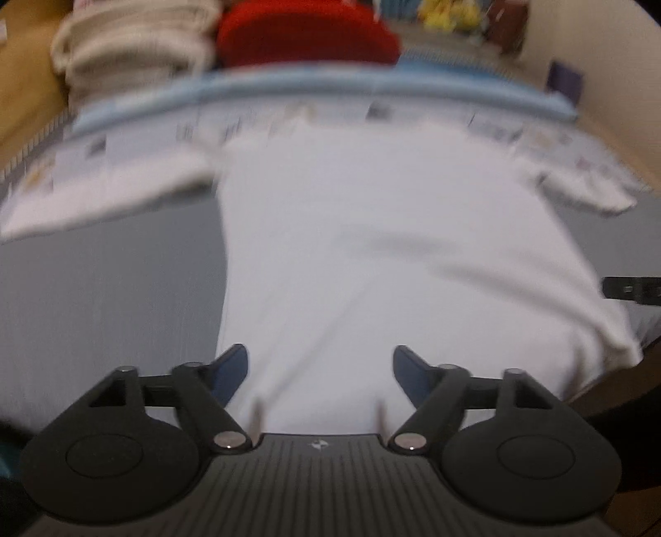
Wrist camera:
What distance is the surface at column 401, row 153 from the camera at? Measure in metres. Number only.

0.496

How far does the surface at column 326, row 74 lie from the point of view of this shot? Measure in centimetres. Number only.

77.2

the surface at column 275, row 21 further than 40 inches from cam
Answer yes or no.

No

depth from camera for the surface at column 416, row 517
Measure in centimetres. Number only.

3.8

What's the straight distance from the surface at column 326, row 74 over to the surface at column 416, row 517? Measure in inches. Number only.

38.4

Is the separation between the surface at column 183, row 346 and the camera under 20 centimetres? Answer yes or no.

No

